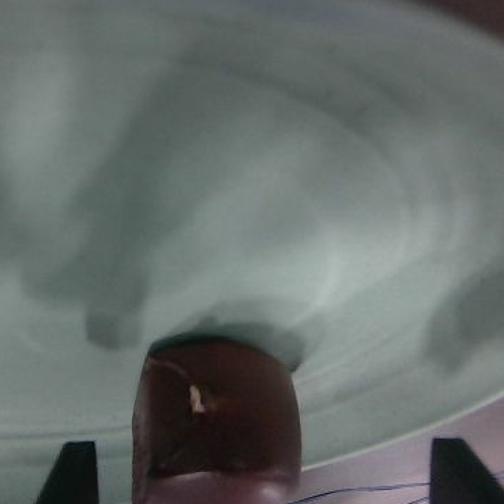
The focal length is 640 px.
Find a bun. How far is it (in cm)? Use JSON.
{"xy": [214, 433], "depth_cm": 13.8}
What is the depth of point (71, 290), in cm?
12.7
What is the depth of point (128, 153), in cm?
9.4
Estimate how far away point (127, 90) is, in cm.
8.3
